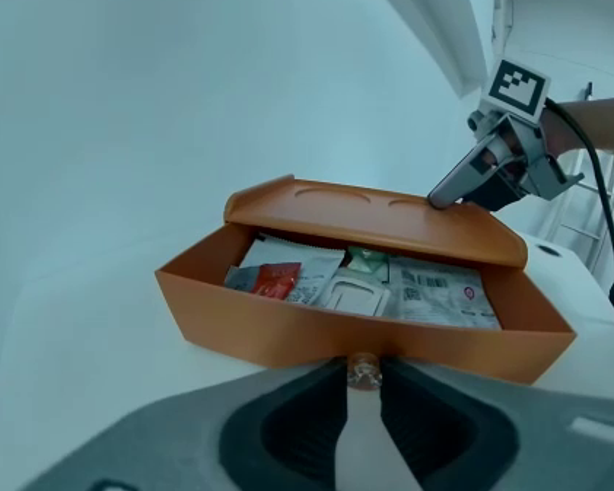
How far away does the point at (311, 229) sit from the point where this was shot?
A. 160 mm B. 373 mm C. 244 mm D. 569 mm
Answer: A. 160 mm
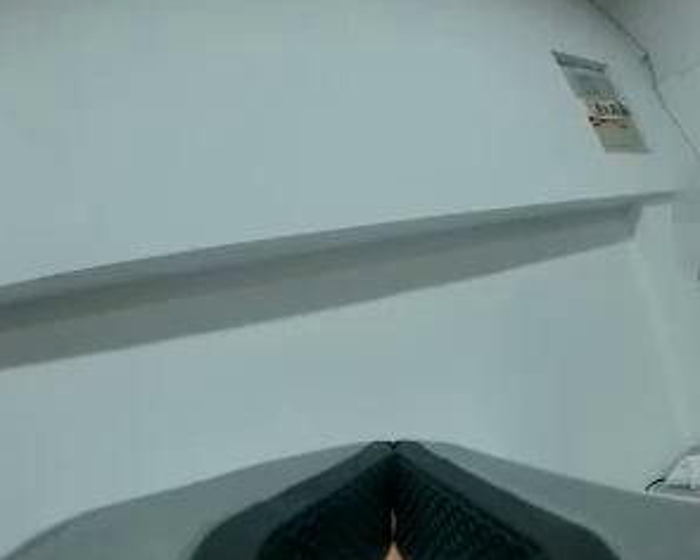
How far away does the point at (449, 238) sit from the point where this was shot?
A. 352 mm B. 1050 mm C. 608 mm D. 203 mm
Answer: B. 1050 mm
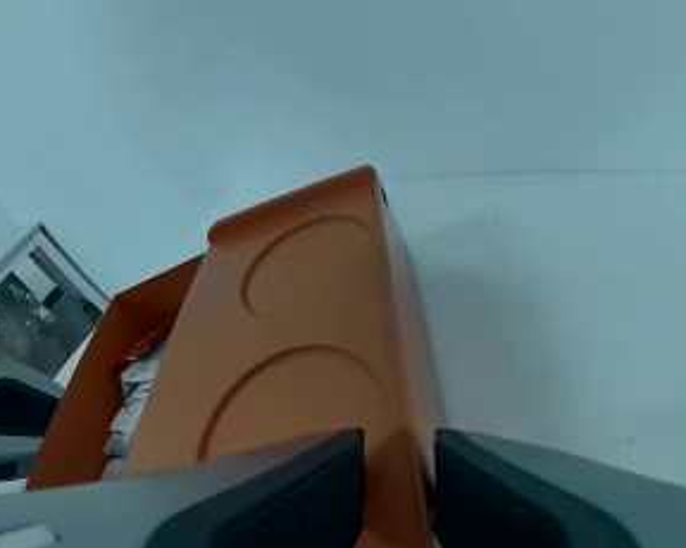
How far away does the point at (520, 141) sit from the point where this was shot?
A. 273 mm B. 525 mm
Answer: A. 273 mm
